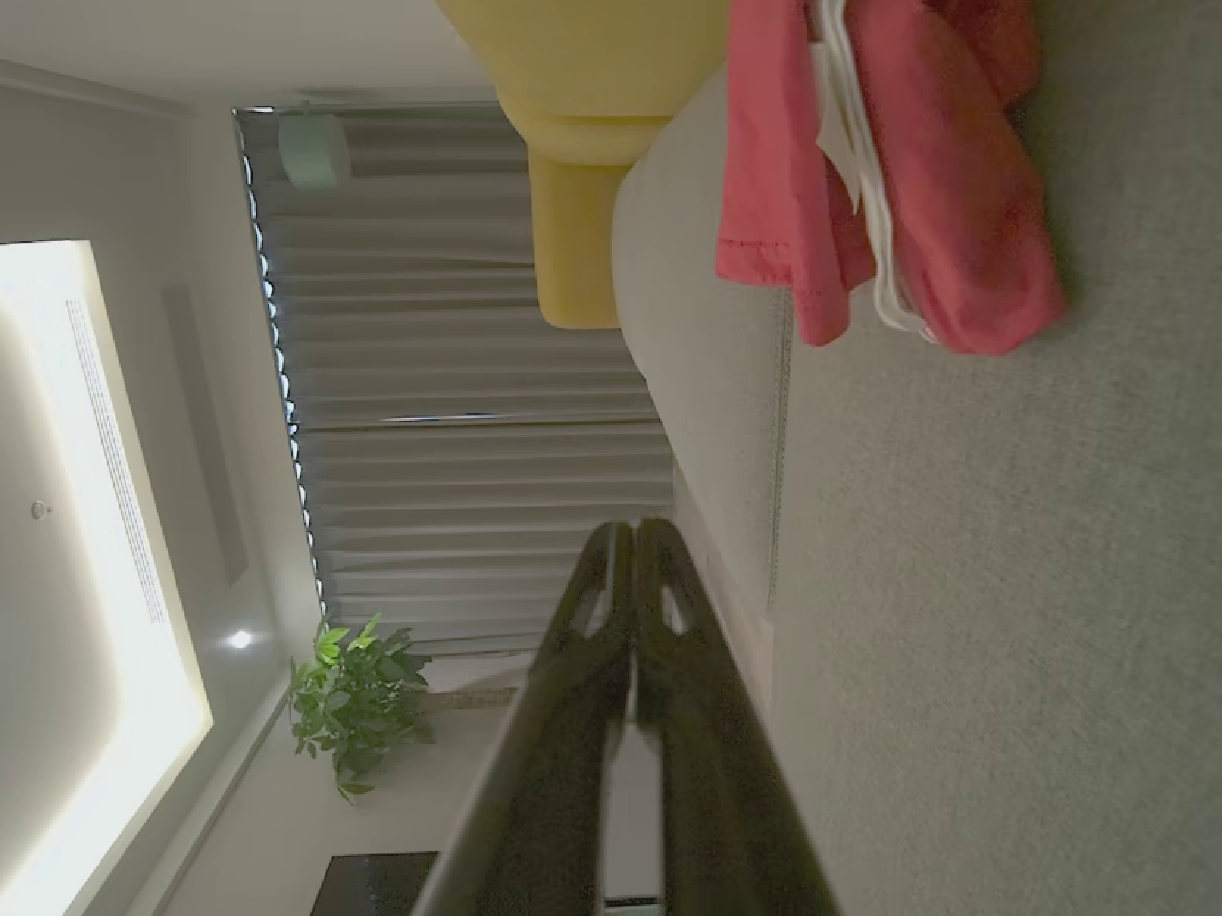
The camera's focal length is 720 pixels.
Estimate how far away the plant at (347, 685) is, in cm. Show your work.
True size ≈ 63.4 cm
Endpoints: (317, 645), (394, 746)
Size in pixels = √((394 - 317)² + (746 - 645)²) = 127 px
Distance = focal length · true size / size in pixels = 720 · 63.4 / 127 = 359.4 cm
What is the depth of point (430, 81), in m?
2.722
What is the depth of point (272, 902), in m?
2.772
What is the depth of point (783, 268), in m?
0.266
